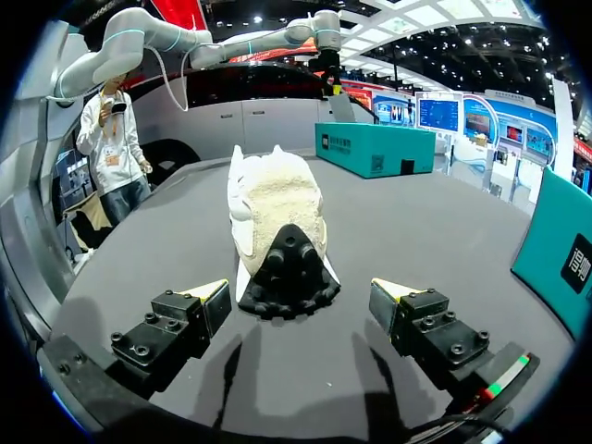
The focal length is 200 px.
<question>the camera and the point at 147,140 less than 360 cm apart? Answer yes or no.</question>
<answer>yes</answer>
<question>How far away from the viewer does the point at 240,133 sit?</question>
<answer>approximately 235 cm</answer>
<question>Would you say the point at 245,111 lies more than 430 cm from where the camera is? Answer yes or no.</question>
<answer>no</answer>
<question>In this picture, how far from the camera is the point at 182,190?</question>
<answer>approximately 48 cm</answer>
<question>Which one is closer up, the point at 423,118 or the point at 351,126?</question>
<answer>the point at 351,126</answer>
